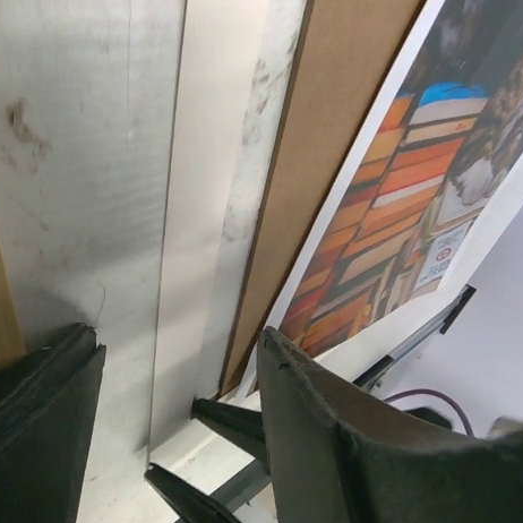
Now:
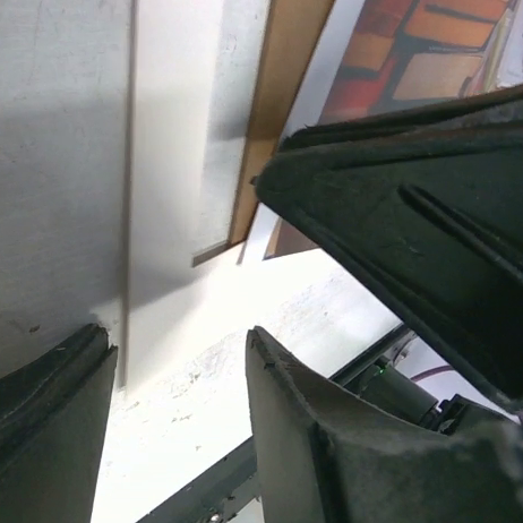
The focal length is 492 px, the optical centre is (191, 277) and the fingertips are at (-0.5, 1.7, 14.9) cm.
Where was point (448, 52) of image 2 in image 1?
[383, 243]
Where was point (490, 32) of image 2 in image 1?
[422, 213]
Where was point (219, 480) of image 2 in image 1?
[225, 492]
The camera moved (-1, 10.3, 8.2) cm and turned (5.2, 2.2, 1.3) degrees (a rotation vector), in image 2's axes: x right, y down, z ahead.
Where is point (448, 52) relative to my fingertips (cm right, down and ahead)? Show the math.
In image 1: (383, 243)
Lens distortion: small
Corrected for the turn = (383, 243) rotated by (-5.2, -2.2, -1.3) degrees = (361, 284)
Disparity in y = 284 - 52 = 232 px
Pixels from centre = 284 - 277 = 7 px
Depth = (focal length * move down - pixels from centre * move ahead) / disparity = (492 * 10.3 - 7 * 8.2) / 232 = (5067.6 - 57.4) / 232 = 5010.2 / 232 = 21.6 cm
Right of the camera ~ 11.5 cm
Down from the camera ~ -10.0 cm
From the fingertips = (right, down, depth) - fingertips = (11.5, -10.0, 21.6) - (-0.5, 1.7, 14.9) = (12.0, -11.7, 6.7) cm
Would the fingertips close on that exact spot? no
